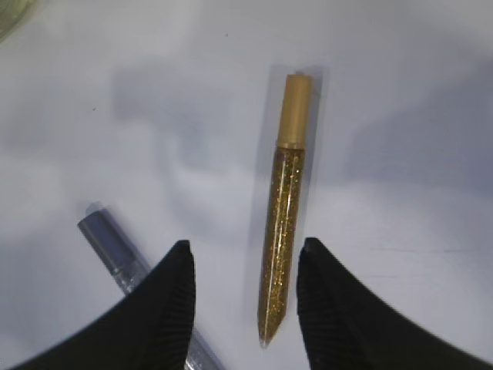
Estimate how far the silver glue pen at column 115, row 250 sits to the left or right of the gripper tips. Left 6.5 centimetres.
How far should the fingers shift up or down, in the wrist frame, to be in line with the silver glue pen at column 115, row 250? Down 4.5 centimetres.
How far is the silver glue pen at column 115, row 250 beyond where the jaws currently end, along the gripper axis? 6.2 centimetres.
What's the along-axis gap between the gripper tips and the gold glitter glue pen at column 283, row 211? 5.0 centimetres.
Is the arm lined up on the gold glitter glue pen at column 283, row 211, give or take 1 centimetre? No.
